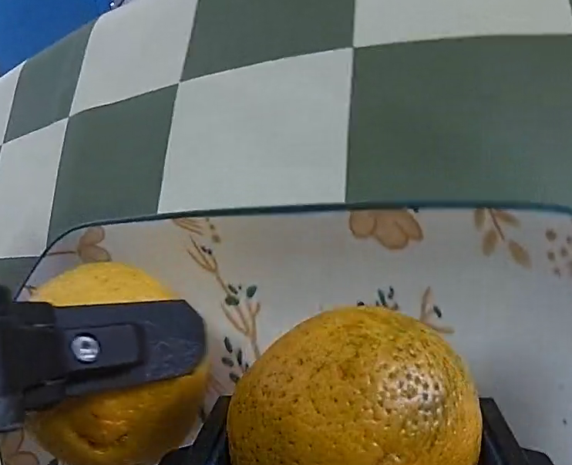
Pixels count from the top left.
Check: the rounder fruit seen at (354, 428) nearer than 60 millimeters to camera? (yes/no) No
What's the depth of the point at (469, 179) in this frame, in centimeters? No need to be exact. 14 centimeters
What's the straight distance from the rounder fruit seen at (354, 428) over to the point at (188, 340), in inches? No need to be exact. 2 inches
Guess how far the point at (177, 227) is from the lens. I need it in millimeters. 147 millimeters
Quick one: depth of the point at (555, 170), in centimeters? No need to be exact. 12 centimeters
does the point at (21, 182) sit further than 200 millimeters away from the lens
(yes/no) Yes
